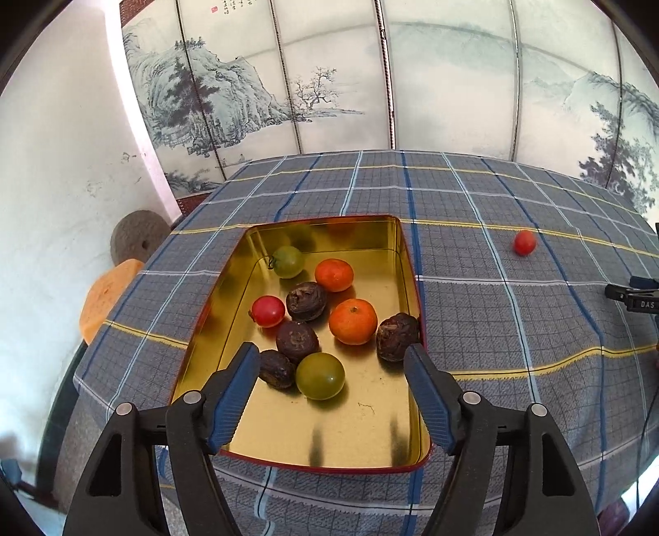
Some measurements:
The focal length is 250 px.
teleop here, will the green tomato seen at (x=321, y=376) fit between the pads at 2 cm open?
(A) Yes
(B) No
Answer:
B
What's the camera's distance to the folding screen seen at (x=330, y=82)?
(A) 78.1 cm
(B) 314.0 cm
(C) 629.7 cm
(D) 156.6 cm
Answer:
A
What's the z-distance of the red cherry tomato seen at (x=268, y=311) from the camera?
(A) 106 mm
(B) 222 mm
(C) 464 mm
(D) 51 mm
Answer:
B
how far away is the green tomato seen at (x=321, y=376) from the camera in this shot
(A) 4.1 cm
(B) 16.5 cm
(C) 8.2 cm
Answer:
B
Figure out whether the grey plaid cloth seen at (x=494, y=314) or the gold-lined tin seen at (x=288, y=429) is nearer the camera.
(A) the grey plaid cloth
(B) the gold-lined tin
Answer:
B
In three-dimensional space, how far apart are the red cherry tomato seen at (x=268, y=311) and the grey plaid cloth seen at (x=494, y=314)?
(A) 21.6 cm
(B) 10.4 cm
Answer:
A
